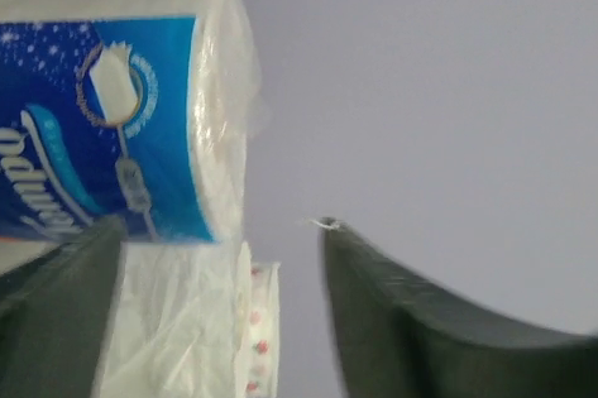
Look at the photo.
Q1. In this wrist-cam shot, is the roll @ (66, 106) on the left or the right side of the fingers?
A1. Left.

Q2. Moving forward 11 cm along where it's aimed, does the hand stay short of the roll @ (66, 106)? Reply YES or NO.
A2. NO.

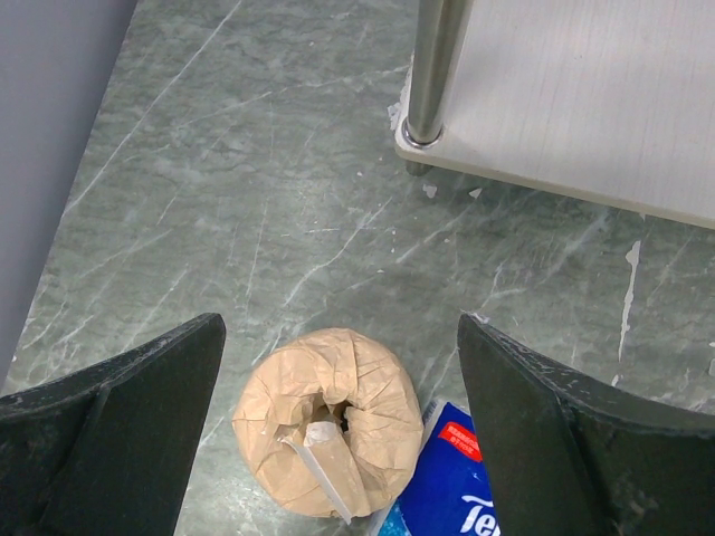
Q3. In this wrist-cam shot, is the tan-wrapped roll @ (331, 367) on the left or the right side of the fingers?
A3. Left.

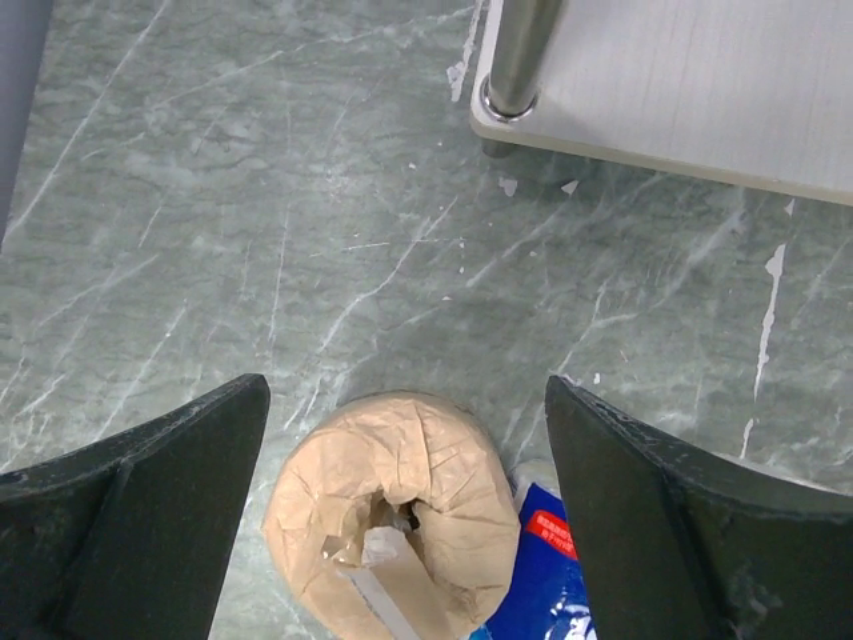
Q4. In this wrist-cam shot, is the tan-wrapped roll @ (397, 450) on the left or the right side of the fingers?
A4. Left.

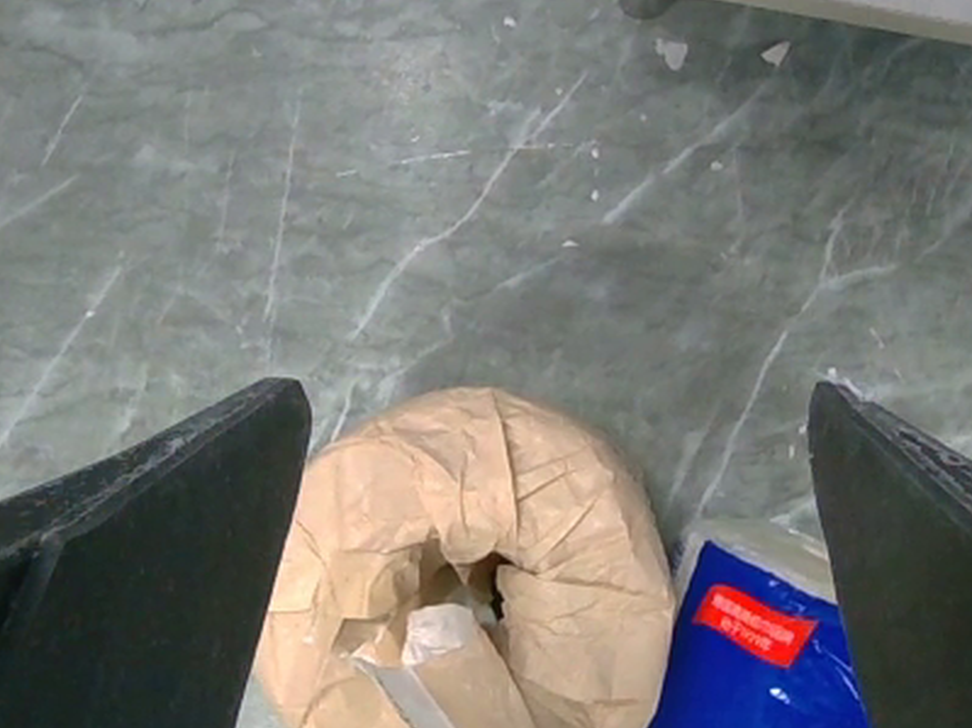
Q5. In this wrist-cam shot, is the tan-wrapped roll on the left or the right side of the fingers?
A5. Left.

